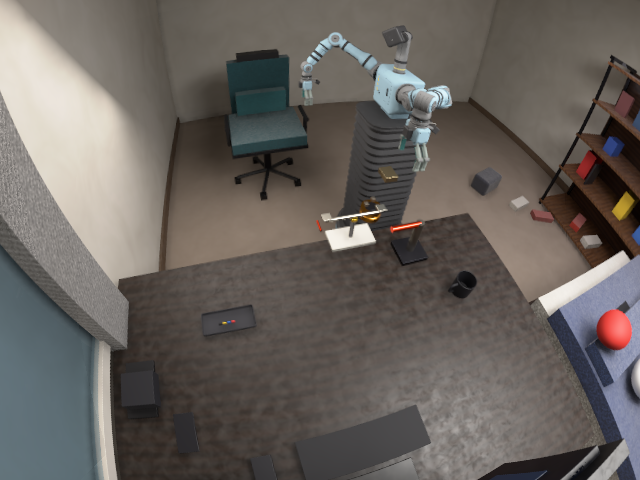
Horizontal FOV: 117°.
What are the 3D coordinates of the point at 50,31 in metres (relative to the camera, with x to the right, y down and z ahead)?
(-1.090, -0.843, 0.726)

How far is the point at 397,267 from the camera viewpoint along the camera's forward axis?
1412mm

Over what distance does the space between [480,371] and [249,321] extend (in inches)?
38.00

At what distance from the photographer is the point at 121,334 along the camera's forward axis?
1.057 metres

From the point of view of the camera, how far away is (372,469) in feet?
2.803

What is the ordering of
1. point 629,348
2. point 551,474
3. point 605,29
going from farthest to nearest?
1. point 605,29
2. point 629,348
3. point 551,474

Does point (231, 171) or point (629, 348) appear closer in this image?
point (629, 348)

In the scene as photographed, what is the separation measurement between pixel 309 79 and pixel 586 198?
350.0 centimetres

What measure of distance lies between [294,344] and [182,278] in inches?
23.26

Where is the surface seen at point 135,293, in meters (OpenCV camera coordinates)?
(-0.838, 0.243, 1.243)

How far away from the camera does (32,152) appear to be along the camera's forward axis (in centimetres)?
72.5

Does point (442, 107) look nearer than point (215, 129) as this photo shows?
Yes

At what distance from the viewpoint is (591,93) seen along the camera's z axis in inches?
94.41

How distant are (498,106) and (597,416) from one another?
4.432 metres

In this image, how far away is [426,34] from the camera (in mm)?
3550

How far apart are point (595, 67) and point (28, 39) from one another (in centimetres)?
467.0

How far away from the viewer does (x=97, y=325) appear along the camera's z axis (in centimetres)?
89.7

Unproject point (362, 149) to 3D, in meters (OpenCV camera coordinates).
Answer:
(0.237, -0.505, 1.693)

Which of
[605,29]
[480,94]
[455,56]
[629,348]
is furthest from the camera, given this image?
[480,94]

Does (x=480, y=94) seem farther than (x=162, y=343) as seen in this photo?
Yes

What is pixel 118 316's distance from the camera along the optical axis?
1.071 metres

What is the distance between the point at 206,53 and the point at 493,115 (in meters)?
4.222

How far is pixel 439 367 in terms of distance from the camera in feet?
3.619
